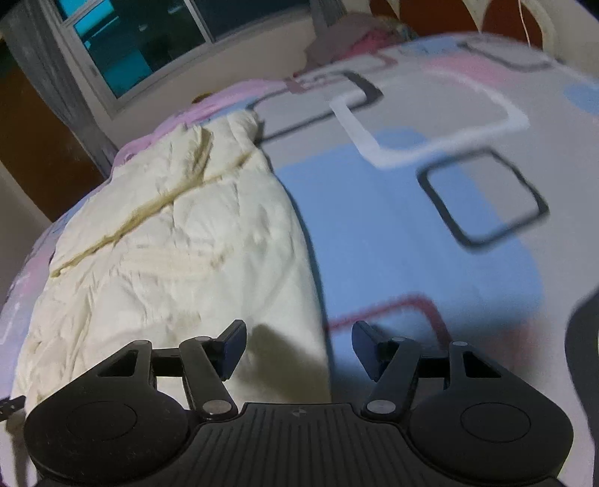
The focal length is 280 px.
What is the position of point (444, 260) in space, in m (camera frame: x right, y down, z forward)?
(0.103, 0.003, 0.182)

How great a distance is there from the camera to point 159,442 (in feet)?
0.133

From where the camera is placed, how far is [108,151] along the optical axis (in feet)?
5.161

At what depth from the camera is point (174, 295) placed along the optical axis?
0.739 ft

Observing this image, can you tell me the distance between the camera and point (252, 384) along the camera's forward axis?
0.155m

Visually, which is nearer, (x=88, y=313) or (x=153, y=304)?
(x=153, y=304)

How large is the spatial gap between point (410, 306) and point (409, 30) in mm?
1549

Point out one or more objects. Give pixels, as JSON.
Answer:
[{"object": "window", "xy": [150, 41]}]

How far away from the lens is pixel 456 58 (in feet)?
1.374

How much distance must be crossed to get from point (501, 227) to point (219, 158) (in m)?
0.340

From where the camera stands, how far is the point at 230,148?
36.2 cm

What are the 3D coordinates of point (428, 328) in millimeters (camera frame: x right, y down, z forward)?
(79, 45, 158)

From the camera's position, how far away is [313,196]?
0.275m

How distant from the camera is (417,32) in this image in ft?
3.359

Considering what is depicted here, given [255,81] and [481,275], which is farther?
[255,81]

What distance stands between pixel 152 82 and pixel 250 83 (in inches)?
48.49

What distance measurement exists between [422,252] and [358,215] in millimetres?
69

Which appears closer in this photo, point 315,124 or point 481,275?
point 481,275
